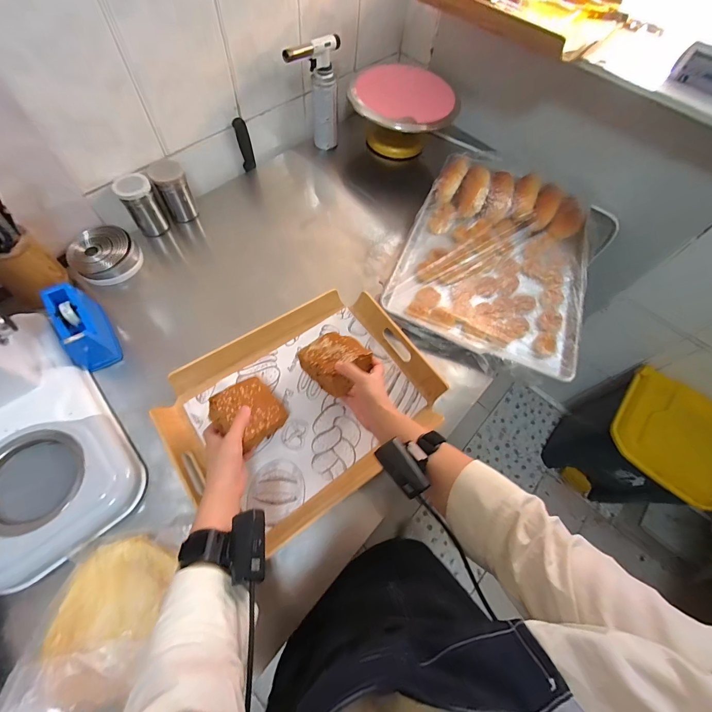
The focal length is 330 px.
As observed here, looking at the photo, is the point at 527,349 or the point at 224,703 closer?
the point at 224,703

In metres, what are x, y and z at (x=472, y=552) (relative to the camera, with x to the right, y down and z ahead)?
(0.128, 0.215, 0.368)

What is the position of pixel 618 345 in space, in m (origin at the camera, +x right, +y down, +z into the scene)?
(0.925, -0.037, 1.179)

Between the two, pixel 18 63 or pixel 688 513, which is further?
pixel 688 513

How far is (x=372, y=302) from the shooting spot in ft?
2.157

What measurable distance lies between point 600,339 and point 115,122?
59.62 inches

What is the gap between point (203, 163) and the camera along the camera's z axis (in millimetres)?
784

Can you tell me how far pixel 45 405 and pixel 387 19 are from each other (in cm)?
119.2

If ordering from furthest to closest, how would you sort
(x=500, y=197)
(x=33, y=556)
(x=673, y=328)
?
(x=673, y=328)
(x=500, y=197)
(x=33, y=556)

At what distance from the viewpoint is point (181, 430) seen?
0.543m

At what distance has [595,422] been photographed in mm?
1275

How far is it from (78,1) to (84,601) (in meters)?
0.840

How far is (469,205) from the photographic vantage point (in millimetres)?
800

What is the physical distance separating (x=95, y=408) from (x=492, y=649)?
2.002 feet

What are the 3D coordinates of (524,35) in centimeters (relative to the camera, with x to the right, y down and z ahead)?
(32.9, -62.6, 65.3)

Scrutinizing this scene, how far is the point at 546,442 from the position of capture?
1381 mm

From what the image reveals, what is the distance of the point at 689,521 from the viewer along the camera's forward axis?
1.213m

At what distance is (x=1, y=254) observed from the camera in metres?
0.540

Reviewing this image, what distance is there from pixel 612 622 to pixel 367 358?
39.8 cm

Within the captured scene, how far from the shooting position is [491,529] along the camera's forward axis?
0.350 metres

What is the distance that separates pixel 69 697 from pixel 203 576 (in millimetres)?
254

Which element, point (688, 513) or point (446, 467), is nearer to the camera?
point (446, 467)

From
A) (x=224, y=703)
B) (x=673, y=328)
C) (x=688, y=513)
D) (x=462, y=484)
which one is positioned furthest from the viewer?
(x=688, y=513)
